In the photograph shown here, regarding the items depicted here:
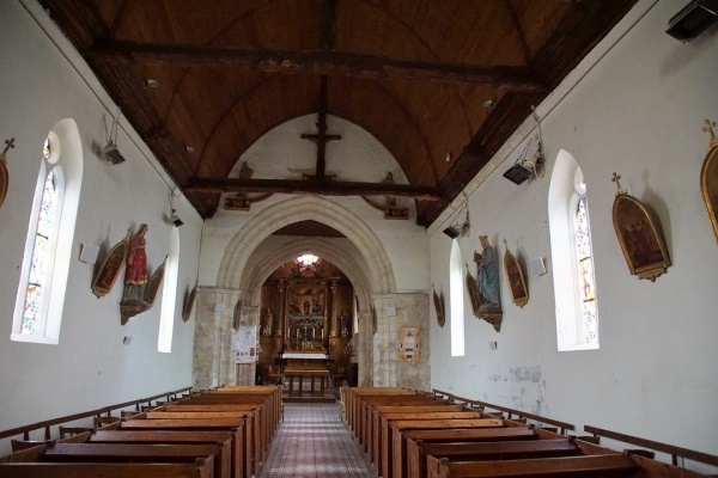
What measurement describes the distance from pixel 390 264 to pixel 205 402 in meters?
6.44

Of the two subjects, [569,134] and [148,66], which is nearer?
[569,134]

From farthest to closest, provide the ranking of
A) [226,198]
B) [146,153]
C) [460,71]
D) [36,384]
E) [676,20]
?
[226,198] > [146,153] > [460,71] > [36,384] > [676,20]

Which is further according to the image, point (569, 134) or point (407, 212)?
point (407, 212)

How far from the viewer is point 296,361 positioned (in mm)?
23188

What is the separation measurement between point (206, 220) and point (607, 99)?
9.84 m

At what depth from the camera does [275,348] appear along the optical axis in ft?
80.6

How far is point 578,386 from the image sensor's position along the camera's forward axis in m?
5.89

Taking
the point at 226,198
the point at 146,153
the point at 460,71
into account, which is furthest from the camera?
the point at 226,198

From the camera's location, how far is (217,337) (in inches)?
490

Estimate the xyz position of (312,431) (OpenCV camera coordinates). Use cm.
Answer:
(-87, 365, 1021)

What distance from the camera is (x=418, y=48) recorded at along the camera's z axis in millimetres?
8953

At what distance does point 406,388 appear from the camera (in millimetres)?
11500

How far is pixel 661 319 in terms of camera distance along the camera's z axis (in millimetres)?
4531

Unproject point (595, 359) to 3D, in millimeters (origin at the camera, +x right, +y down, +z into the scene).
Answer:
(2441, 1242, 5582)

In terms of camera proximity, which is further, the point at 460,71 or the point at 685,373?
the point at 460,71

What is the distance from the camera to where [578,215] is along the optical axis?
6.59 metres

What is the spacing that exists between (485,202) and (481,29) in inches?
114

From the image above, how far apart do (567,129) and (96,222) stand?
19.4ft

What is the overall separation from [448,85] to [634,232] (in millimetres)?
5006

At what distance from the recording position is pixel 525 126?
7430 mm

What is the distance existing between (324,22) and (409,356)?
7.84 m

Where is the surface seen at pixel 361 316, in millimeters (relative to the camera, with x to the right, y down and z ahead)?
(108, 2794, 19562)
